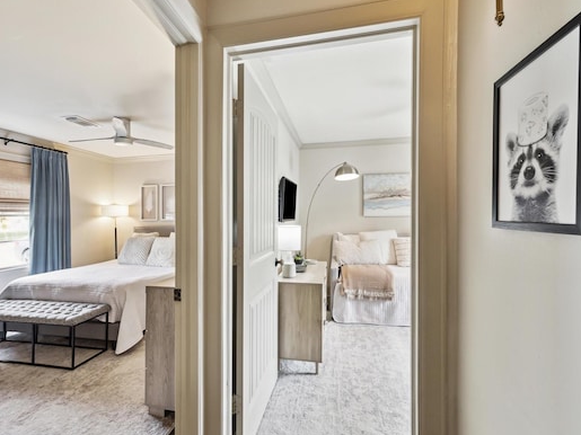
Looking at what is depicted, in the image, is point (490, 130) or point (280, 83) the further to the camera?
point (280, 83)

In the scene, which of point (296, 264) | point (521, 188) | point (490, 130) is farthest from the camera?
point (296, 264)

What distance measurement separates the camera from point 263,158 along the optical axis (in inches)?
77.8

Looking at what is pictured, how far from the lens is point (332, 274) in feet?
13.8

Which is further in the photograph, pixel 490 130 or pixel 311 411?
pixel 311 411

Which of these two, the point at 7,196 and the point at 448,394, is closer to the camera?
the point at 448,394

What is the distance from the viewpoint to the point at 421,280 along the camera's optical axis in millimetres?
1257

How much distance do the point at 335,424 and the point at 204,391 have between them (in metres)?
1.04

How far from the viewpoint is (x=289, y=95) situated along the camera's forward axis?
2.93 meters

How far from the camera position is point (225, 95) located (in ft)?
4.61

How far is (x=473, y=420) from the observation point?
1.08 metres

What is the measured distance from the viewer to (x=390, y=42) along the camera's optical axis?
2017 millimetres

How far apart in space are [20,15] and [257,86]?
1.34 m

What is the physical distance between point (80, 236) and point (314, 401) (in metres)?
4.54

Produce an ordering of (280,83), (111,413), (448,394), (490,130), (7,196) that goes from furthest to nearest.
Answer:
(7,196)
(280,83)
(111,413)
(448,394)
(490,130)

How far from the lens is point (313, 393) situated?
2341 millimetres

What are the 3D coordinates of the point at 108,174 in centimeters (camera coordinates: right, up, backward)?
(-330, 79, -536)

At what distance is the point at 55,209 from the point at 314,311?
4150mm

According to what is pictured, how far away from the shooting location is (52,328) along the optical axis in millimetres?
3143

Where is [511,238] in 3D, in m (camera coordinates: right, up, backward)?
(0.57, -0.05, -0.85)

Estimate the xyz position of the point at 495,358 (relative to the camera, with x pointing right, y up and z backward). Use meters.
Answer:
(0.58, -0.40, -0.93)

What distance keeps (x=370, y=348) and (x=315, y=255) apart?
196 cm

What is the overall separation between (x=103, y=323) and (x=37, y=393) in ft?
2.70
